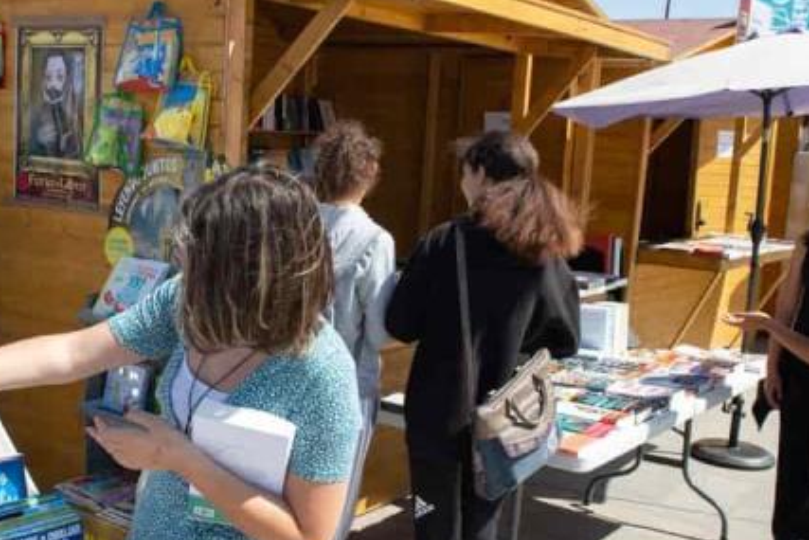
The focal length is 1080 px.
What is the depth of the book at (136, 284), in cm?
360.9
